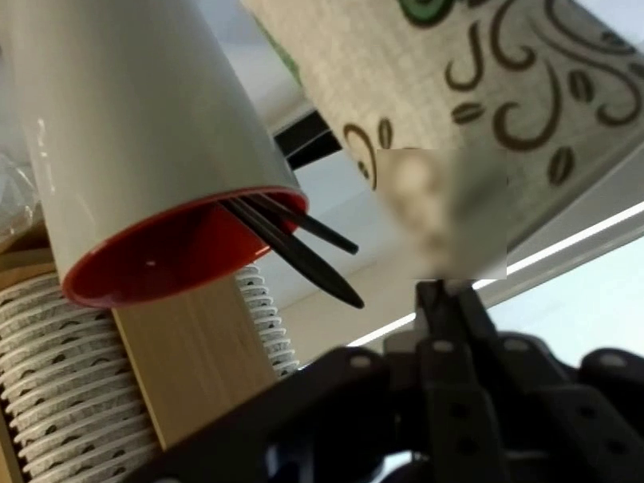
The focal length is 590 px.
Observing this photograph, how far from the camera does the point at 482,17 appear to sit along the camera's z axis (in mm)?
134

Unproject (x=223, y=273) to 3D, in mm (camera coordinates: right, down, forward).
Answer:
(-42, 14, 247)

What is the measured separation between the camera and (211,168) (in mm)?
175

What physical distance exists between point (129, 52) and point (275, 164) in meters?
0.056

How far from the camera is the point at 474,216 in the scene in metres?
0.138

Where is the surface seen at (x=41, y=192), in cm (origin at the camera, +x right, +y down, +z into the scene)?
(-8.9, -1.6, 18.9)

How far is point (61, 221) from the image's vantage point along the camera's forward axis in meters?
0.178

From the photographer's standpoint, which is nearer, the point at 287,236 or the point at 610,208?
the point at 287,236

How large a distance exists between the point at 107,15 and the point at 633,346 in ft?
3.405

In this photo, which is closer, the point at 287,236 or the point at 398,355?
the point at 398,355

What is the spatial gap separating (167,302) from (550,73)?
0.313 m

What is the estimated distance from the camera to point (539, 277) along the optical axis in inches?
39.80

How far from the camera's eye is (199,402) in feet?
1.235

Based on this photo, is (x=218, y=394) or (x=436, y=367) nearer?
(x=436, y=367)

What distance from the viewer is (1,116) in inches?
10.51

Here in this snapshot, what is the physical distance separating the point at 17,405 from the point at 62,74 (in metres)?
0.241

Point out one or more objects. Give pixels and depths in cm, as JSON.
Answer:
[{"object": "paper cup", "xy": [480, 82], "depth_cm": 13.5}, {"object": "red-lined mug", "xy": [136, 121], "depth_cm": 17.6}]

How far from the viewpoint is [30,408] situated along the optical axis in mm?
343
